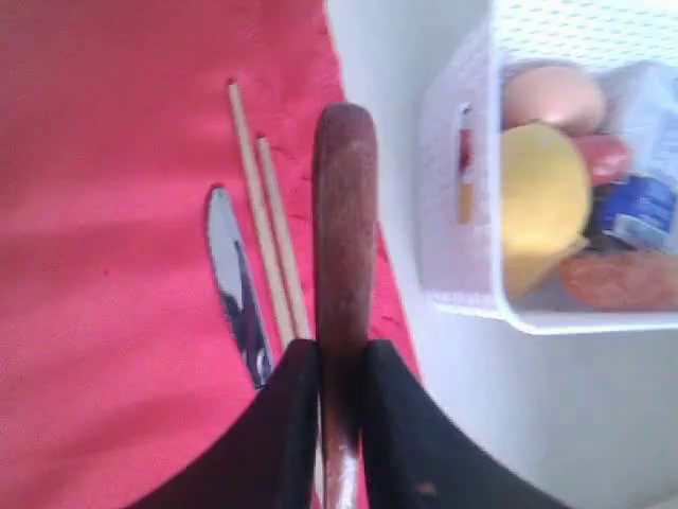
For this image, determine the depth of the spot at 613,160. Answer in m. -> 0.255 meters
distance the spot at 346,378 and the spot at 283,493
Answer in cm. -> 4.5 centimeters
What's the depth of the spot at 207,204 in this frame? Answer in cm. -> 25.8 centimeters
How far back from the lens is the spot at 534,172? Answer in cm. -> 21.5 centimeters
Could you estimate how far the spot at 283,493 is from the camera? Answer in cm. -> 6.3 centimeters
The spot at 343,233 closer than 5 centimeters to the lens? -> No
